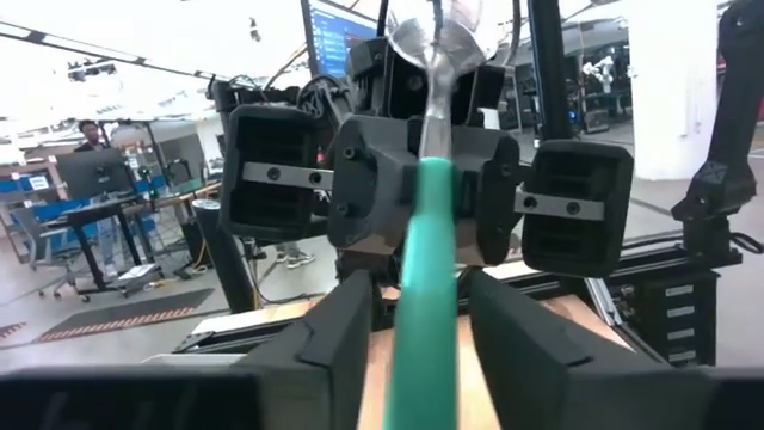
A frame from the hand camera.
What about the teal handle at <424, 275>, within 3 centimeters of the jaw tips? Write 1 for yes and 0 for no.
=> 1
